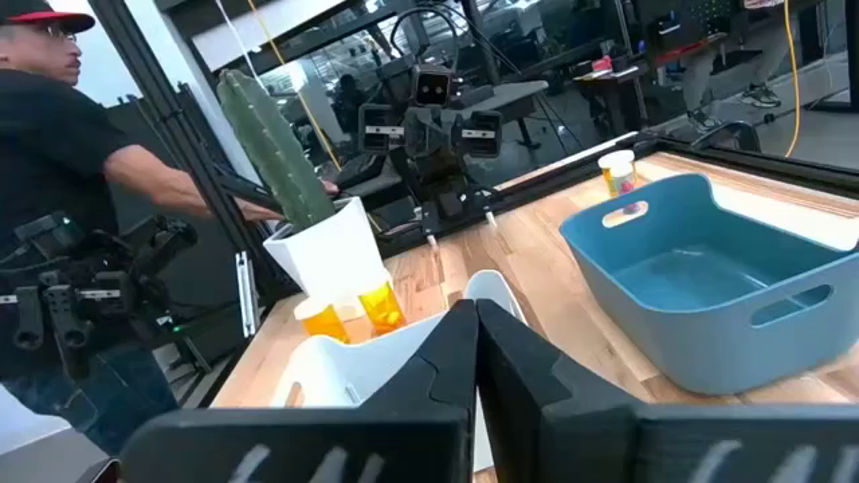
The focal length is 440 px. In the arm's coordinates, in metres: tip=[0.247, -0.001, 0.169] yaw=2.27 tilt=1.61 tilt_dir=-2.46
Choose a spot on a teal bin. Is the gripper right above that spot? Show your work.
Teal bin: pixel (712, 290)
Where the gripper would land: below the image
Error right in the image ≈ 0.171 m
Error up in the image ≈ 0.238 m
Image right, in the arm's axes = (cos(yaw), sin(yaw)) = (cos(2.27), sin(2.27)) = (-0.644, 0.765)
Image up, in the arm's axes = (-sin(yaw), cos(yaw)) = (-0.765, -0.644)
Move = error right × image right + error up × image up = 0.171 × (-0.644, 0.765) + 0.238 × (-0.765, -0.644) = (-0.292, -0.022) m
Target = tip + move = (0.247, -0.001) + (-0.292, -0.022) = (-0.045, -0.023) m
Length of the move = √((-0.292)² + (-0.022)²) = 0.293 m
Lined up (within 0.02 m)? 0.293 ≥ 0.02, so no
